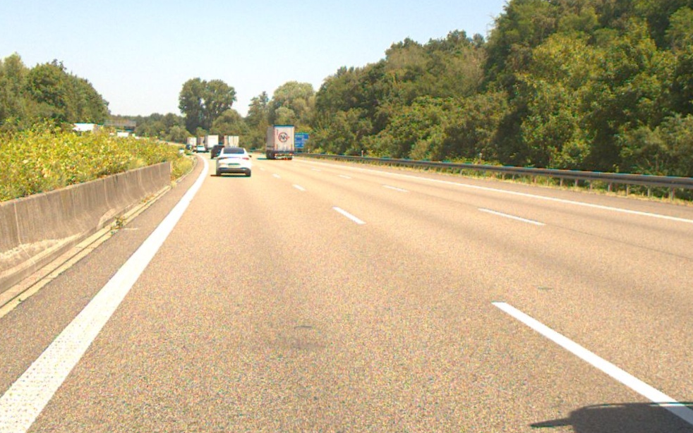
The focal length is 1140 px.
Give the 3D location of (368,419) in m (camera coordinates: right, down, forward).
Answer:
(0.12, 1.10, 6.63)

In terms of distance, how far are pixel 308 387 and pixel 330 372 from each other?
0.47 meters

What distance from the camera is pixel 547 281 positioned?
535 inches

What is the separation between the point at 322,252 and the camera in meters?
16.9

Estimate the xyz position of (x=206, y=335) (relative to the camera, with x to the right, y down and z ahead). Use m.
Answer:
(-1.15, 0.93, 9.36)

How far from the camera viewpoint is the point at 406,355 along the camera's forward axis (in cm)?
868

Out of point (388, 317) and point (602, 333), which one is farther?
point (388, 317)

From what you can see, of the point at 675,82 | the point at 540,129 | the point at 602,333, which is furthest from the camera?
the point at 540,129

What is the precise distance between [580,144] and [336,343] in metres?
51.9

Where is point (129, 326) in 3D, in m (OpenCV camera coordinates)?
(-1.87, 0.90, 9.81)

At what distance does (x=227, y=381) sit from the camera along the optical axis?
7.58 meters

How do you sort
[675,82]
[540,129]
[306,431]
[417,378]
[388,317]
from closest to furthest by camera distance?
1. [306,431]
2. [417,378]
3. [388,317]
4. [675,82]
5. [540,129]

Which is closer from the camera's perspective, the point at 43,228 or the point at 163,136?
the point at 43,228

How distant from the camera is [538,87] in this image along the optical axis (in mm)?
67877

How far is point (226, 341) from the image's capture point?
9087 millimetres

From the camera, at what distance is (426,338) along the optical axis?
30.9ft

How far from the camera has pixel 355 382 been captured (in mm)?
7563

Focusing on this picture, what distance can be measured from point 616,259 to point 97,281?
7.44 meters

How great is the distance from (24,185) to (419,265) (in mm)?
5259

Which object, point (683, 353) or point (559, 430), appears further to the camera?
point (683, 353)

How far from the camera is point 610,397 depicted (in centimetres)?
735

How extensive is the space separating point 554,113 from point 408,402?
61079 millimetres

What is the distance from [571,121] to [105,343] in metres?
57.7
